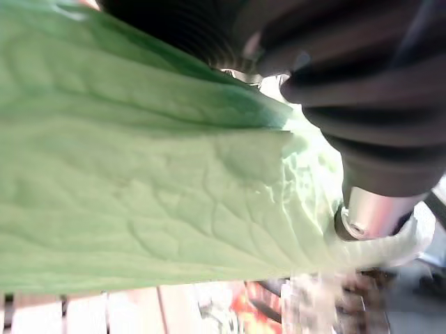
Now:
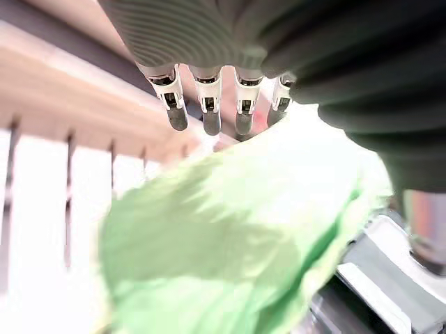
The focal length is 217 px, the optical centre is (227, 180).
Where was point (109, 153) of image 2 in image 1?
[58, 300]
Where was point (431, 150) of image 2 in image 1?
on the gripper
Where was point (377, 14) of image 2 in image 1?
on the gripper
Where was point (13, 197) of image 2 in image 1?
out of view
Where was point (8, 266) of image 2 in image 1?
out of view
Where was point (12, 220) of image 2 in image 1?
out of view
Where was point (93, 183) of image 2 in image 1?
out of view
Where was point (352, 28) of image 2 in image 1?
on the gripper
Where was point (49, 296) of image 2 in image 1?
out of view
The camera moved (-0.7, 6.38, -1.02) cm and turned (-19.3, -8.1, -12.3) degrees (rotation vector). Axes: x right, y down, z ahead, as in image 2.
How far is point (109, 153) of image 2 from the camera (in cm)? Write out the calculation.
In image 1: (58, 300)
Lens distortion: small
Without the rotation = (58, 300) rotated by (19.3, 8.1, 12.3) degrees = (104, 183)
Parallax in y = 183 - 153 = 30 px
Pixels from centre = 183 - 180 = 3 px
Depth = (focal length · move down - pixels from centre · move ahead) / parallax = (217 · 6.38 - 3 · (-1.02)) / 30 = (1384.46 - (-3.06)) / 30 = 1387.52 / 30 = 46.3 cm
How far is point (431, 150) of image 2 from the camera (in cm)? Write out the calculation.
In image 1: it moves with the camera, so can't triangulate
Depth by eye ≈ 6.0 cm
